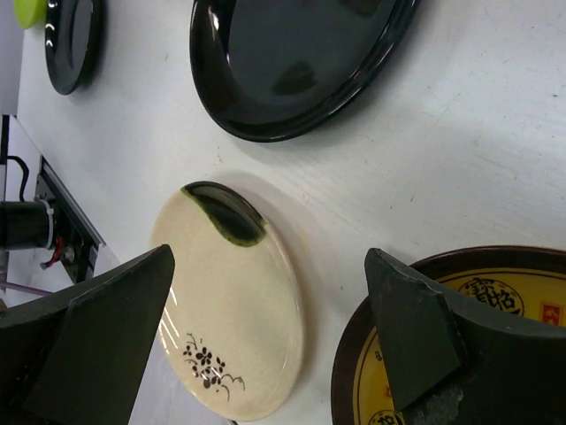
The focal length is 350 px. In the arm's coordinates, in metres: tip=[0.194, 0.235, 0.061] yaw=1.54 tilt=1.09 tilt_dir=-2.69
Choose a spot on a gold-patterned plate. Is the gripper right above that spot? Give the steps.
Gold-patterned plate: at (517, 279)
Spot straight below the gripper: (330, 250)
Gap right in the image ≈ 0.086 m
Gap up in the image ≈ -0.004 m
Image right, in the arm's axes = (cos(yaw), sin(yaw)) = (cos(1.54), sin(1.54)) = (0.031, 1.000)
Image up, in the arm's axes = (-sin(yaw), cos(yaw)) = (-1.000, 0.031)
Move = gap right * image right + gap up * image up = 0.086 * (0.031, 1.000) + (-0.004) * (-1.000, 0.031) = (0.007, 0.086) m
New position = tip + move = (0.194, 0.235) + (0.007, 0.086) = (0.201, 0.321) m
Length of the move = sqrt(0.007^2 + 0.086^2) = 0.086 m
Lined up (within 0.02 m)? 0.086 >= 0.02, so no
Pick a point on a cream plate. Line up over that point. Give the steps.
Cream plate: at (233, 327)
Spot straight below the gripper: (330, 250)
Gap right in the image ≈ -0.080 m
Gap up in the image ≈ -0.057 m
Image right, in the arm's axes = (cos(yaw), sin(yaw)) = (cos(1.54), sin(1.54)) = (0.031, 1.000)
Image up, in the arm's axes = (-sin(yaw), cos(yaw)) = (-1.000, 0.031)
Move = gap right * image right + gap up * image up = -0.080 * (0.031, 1.000) + (-0.057) * (-1.000, 0.031) = (0.055, -0.082) m
New position = tip + move = (0.194, 0.235) + (0.055, -0.082) = (0.249, 0.153) m
Length of the move = sqrt(0.055^2 + (-0.082)^2) = 0.099 m
Lined up before moving (within 0.02 m)? 0.099 >= 0.02, so no
